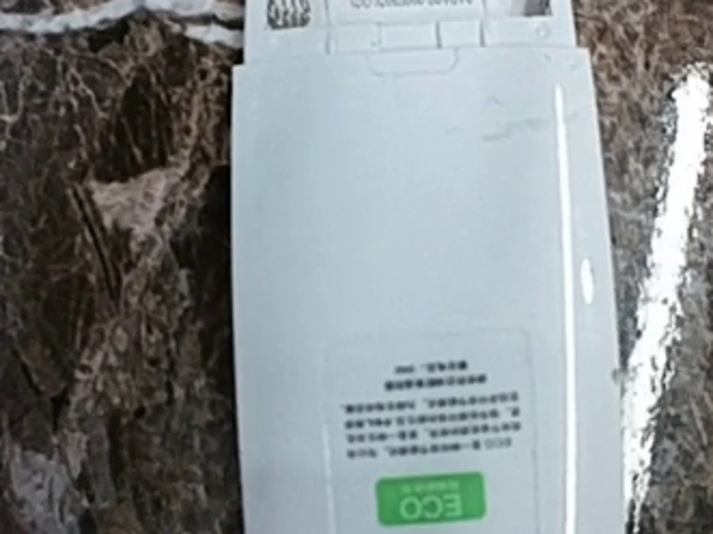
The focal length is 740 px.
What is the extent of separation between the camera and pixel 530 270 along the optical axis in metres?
0.100

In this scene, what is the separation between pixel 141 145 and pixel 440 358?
6.6 centimetres

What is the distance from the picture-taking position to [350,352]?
10.1 cm

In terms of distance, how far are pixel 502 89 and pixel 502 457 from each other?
0.053 metres

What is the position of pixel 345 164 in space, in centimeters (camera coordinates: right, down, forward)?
(-0.2, -1.5, 10.5)

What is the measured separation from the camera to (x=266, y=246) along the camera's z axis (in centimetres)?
10.4

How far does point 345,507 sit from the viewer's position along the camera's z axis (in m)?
0.098

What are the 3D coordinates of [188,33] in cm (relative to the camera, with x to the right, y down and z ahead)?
(-3.1, -4.2, 12.8)

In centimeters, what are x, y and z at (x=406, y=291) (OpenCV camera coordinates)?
(0.7, 0.3, 10.1)

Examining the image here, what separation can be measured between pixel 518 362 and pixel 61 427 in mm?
79

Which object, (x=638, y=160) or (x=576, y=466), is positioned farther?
(x=638, y=160)

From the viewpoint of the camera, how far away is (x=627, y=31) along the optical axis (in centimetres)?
12.1

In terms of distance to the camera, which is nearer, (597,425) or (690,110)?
(597,425)

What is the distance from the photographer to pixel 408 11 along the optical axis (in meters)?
0.115

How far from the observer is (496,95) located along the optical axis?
0.342ft

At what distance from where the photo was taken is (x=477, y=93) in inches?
4.12

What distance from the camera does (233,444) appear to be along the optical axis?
0.387 feet

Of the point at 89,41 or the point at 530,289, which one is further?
the point at 89,41

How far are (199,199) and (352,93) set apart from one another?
3.4 cm

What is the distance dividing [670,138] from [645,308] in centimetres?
3.0
